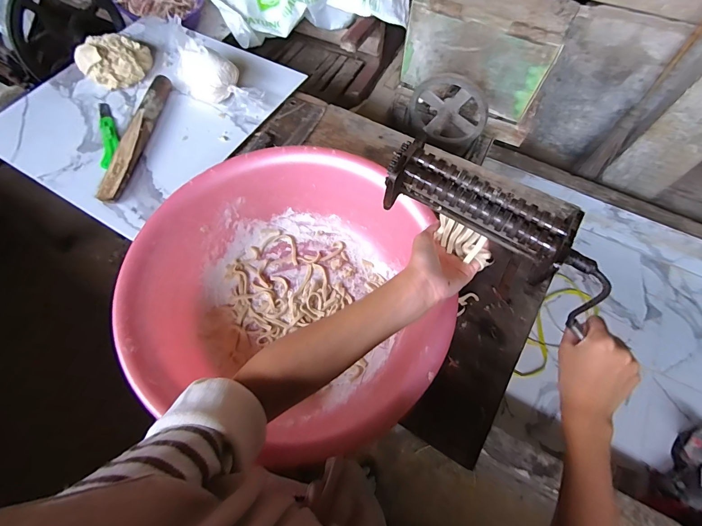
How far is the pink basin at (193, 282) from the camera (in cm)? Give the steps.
Endpoints: (112, 306), (457, 306)
Actual size ≈ 48.1 cm
Size in the image = 457 - 112 = 345 px
Focal length ≈ 350 px
Distance from the camera = focal length × actual size / size in the image = 350 × 48.1 / 345 = 48.8 cm
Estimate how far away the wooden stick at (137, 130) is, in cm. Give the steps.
Endpoints: (165, 76), (104, 201)
Actual size ≈ 26.8 cm
Size in the image = √((165 - 104)² + (201 - 76)²) = 139 px
Distance from the camera = focal length × actual size / size in the image = 350 × 26.8 / 139 = 67.5 cm
